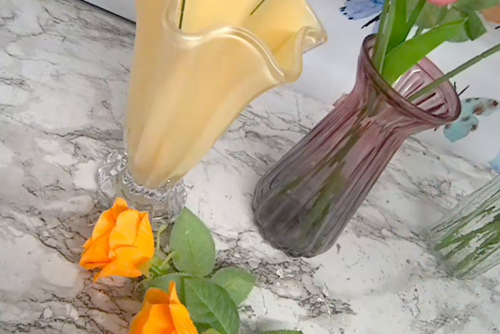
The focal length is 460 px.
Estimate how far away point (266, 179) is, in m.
0.49
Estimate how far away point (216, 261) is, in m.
0.45
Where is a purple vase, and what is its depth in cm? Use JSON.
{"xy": [320, 180], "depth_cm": 42.9}
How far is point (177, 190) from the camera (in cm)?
45.2
